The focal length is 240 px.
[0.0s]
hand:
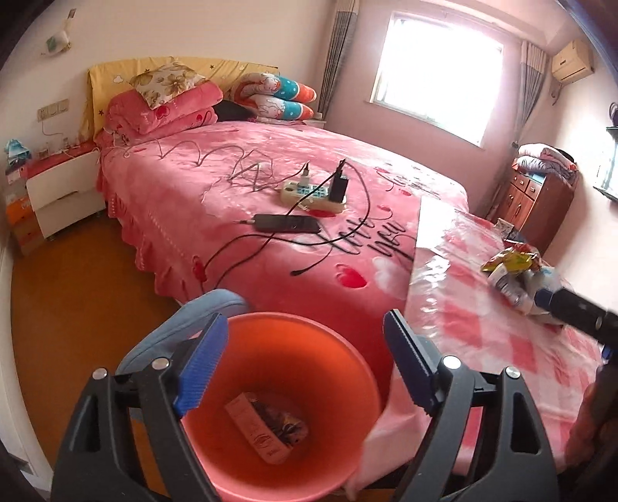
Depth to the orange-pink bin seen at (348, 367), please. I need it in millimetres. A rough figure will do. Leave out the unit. 249
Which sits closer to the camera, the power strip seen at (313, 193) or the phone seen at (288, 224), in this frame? phone
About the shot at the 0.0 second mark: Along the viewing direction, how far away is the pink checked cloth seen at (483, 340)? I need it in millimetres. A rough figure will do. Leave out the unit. 193
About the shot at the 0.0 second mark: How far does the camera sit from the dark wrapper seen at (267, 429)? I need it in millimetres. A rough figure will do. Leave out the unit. 246
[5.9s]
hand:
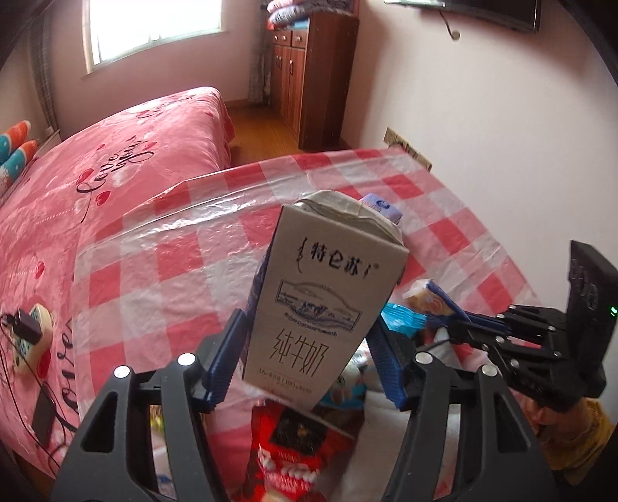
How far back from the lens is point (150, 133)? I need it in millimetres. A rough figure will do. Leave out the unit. 644
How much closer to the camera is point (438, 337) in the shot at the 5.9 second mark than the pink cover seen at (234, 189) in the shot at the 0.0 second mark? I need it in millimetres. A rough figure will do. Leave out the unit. 425
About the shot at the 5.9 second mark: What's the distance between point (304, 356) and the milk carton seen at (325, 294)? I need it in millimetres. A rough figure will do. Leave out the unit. 38
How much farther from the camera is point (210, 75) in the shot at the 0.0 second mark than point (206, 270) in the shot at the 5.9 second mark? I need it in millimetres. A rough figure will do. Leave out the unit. 1215
